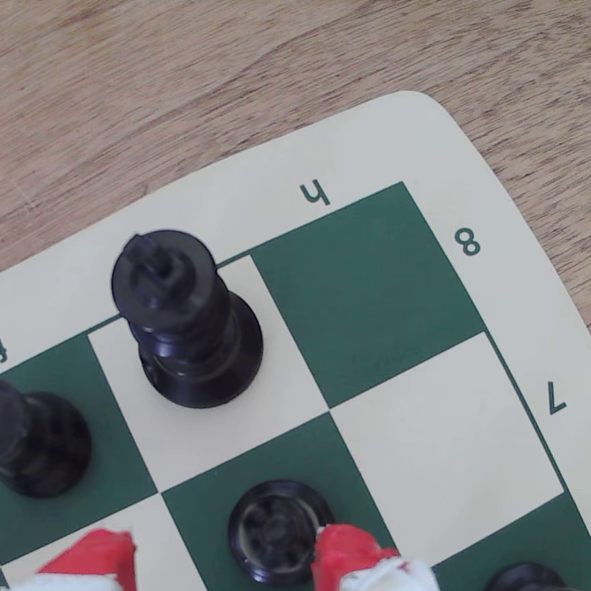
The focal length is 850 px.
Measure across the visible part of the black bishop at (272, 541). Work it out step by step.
True span ≈ 2.1 cm
Edges: (255, 581), (298, 481)
Span in pixels = sqrt((298 - 255)^2 + (581 - 481)^2) = 109 px
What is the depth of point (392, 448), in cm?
16.5
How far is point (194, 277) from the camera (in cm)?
12.2
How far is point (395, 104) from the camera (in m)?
0.180
